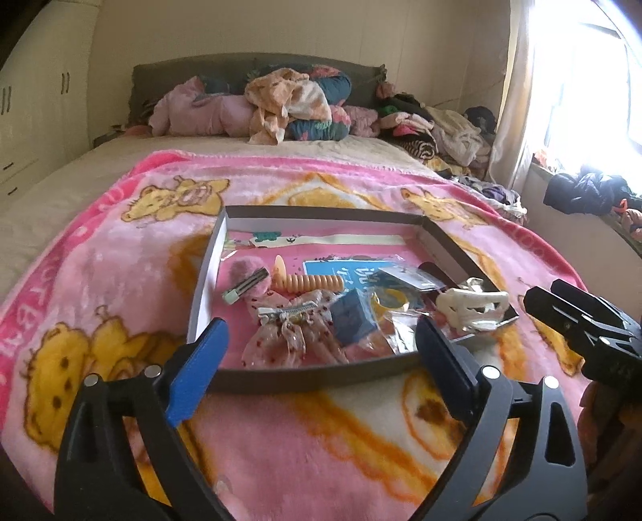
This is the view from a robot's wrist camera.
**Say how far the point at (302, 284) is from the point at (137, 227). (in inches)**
The straight-line distance between the point at (302, 284) and the point at (137, 227) is 10.9 inches.

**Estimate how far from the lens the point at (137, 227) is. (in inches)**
The distance from the camera to the point at (137, 227) is 11.7 inches.

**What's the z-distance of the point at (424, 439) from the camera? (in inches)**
From where the picture was taken, the point at (424, 439) is about 5.0 inches away.

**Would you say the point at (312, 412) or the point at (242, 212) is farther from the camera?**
Of the point at (312, 412) and the point at (242, 212), the one with the larger depth is the point at (242, 212).

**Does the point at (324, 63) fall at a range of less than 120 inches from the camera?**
Yep

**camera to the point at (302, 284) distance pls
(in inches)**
The photo places the point at (302, 284) at a depth of 8.9 inches.

